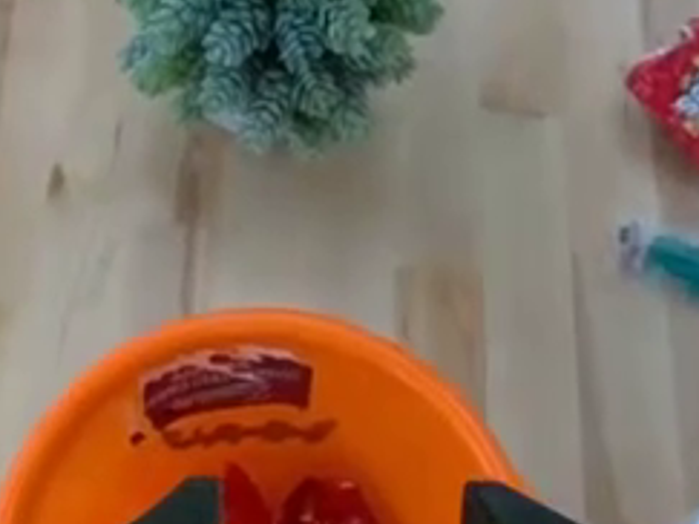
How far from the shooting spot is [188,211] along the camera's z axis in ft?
1.52

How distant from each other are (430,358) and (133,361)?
18.5cm

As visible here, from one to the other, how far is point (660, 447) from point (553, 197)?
13.4 cm

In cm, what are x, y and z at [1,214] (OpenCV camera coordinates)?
(-17.3, -2.4, 45.3)

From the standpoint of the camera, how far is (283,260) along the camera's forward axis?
1.502ft

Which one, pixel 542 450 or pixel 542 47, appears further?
pixel 542 47

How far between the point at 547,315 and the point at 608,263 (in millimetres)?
43

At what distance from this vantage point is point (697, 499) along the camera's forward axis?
429mm

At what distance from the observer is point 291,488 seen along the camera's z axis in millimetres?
383

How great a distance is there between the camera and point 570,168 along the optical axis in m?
0.50

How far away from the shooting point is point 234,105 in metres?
0.38

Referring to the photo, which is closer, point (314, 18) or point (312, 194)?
point (314, 18)

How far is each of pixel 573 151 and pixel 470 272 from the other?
9.0cm

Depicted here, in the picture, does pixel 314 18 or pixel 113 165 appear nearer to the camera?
pixel 314 18

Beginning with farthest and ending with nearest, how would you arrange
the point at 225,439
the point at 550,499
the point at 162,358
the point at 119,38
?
1. the point at 119,38
2. the point at 550,499
3. the point at 225,439
4. the point at 162,358

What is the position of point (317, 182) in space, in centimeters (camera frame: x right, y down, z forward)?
(-1.7, -3.9, 47.7)

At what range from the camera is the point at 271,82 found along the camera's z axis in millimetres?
387

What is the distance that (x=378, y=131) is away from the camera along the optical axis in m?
0.49

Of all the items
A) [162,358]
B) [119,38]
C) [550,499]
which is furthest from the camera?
[119,38]

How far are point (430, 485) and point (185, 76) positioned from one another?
194 millimetres

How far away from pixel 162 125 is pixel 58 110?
5.5cm

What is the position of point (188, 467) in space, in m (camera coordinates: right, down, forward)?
(-0.066, 0.084, 0.369)

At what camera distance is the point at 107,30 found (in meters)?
0.50
